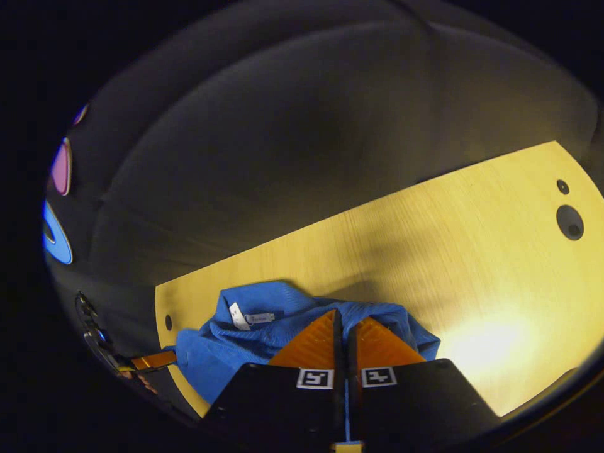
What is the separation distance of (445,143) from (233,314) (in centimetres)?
38.5

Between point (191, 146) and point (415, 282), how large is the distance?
25.7 centimetres

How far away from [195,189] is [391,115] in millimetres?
202

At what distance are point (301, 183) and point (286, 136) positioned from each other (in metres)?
0.067

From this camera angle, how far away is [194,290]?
379 millimetres

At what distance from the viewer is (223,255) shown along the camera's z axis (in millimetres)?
344

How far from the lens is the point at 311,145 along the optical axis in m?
0.161

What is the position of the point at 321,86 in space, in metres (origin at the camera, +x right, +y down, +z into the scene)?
(0.007, -0.111, 0.109)

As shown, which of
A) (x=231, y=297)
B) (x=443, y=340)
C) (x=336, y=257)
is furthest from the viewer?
(x=231, y=297)

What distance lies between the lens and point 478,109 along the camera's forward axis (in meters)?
0.107

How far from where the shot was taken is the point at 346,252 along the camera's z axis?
0.237 m

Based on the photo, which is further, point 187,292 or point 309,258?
point 187,292

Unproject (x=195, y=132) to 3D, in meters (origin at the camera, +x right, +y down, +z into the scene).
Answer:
(-0.089, -0.083, 0.129)

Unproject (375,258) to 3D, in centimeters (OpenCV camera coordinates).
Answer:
(8.2, 4.2, 21.4)

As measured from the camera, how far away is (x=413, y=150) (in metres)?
0.171

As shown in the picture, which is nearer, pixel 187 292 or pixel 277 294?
pixel 277 294

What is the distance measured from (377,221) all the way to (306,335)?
180mm

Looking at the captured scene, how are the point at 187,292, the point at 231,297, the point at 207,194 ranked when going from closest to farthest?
the point at 207,194 < the point at 231,297 < the point at 187,292

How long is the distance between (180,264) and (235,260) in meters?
0.138

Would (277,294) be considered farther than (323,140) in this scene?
Yes

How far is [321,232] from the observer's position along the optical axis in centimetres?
27.1

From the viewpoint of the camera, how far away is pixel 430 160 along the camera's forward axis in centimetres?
18.5

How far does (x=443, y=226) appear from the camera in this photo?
7.26 inches
